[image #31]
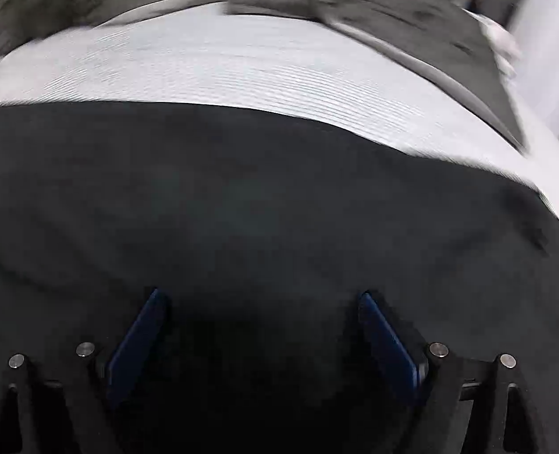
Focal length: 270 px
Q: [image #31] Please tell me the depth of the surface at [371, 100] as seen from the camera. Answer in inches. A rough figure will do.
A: Somewhere near 10 inches.
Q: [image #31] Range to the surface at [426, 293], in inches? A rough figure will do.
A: Close to 5 inches.
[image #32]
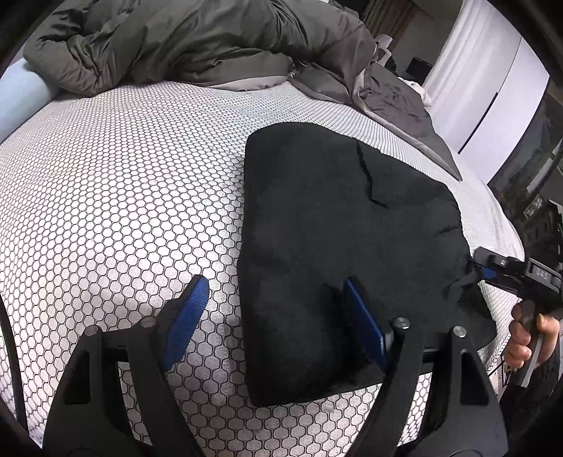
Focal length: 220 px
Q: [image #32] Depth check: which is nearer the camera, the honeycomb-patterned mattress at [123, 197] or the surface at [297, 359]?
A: The surface at [297, 359] is closer.
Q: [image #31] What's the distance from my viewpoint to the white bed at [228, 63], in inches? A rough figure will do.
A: Around 9 inches.
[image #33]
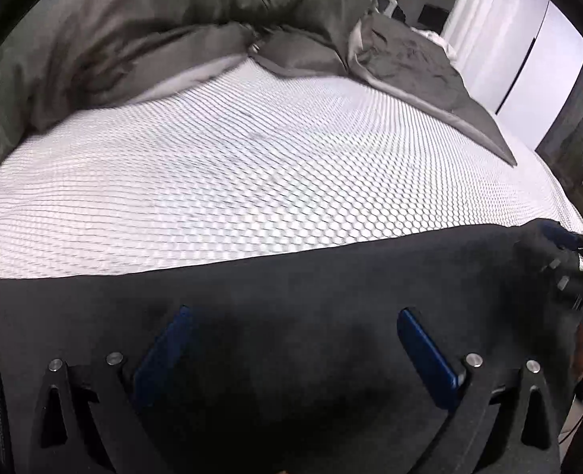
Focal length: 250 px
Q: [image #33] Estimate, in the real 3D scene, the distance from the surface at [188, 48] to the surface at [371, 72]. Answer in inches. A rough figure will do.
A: Roughly 17 inches in a straight line.
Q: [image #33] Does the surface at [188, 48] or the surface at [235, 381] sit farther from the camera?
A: The surface at [188, 48], by depth.
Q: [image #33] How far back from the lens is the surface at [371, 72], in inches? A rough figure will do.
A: Estimated at 20 inches.
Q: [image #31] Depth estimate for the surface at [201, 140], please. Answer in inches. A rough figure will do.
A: It's 6 inches away.
